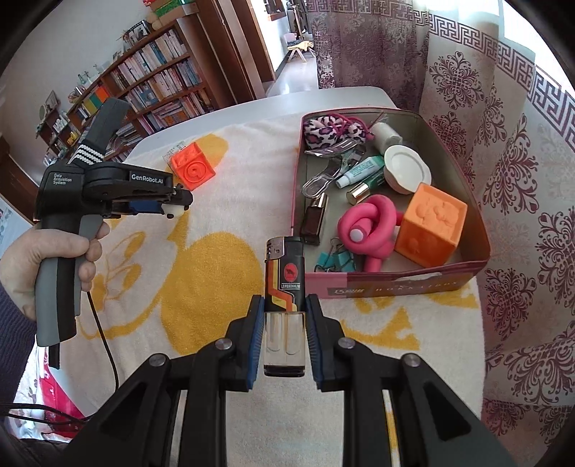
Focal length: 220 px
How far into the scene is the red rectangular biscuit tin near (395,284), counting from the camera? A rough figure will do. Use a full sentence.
The depth of the red rectangular biscuit tin near (395,284) is 0.16 m.
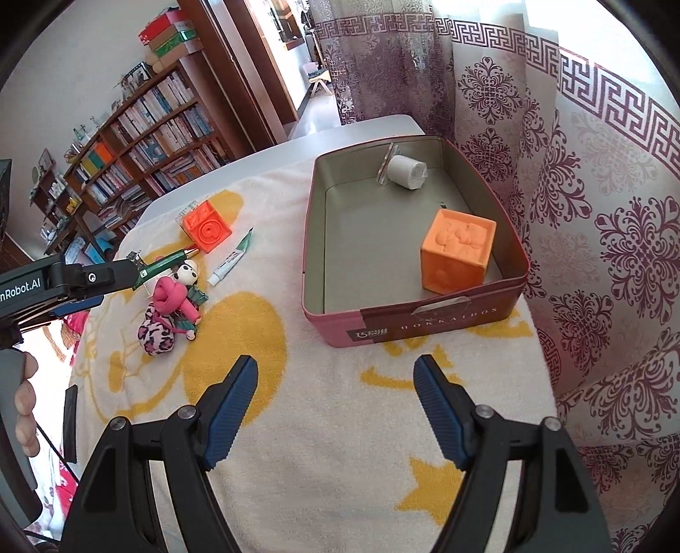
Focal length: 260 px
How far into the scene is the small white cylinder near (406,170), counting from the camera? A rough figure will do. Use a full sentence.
The depth of the small white cylinder near (406,170) is 0.28 m.
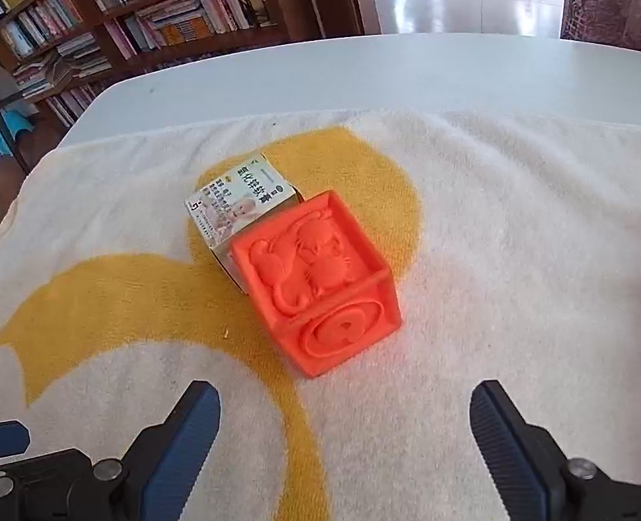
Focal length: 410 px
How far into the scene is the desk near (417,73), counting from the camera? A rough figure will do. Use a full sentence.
The depth of the desk near (417,73) is 0.31 m.
